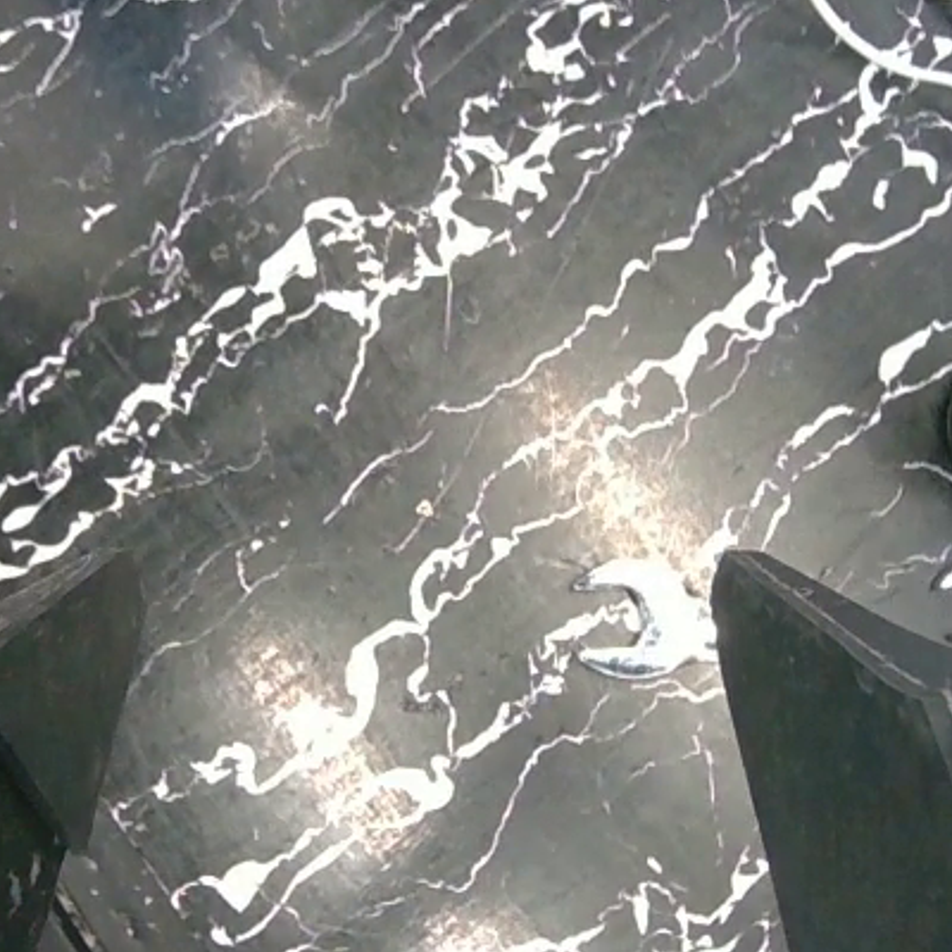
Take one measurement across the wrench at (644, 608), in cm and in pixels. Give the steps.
Physical size: about 4.3 cm
Edges: (644, 560), (644, 679)
Size in pixels = 679 - 560 = 119 px
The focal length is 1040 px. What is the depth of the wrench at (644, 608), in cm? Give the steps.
Depth = focal length * physical size / size in pixels = 1040 * 4.3 / 119 = 37.6 cm
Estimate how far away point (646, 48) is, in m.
0.417
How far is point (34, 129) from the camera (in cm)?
43.5
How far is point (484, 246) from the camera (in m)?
0.409
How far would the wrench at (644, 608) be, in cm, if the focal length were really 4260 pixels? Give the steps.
Depth = focal length * physical size / size in pixels = 4260 * 4.3 / 119 = 153.9 cm
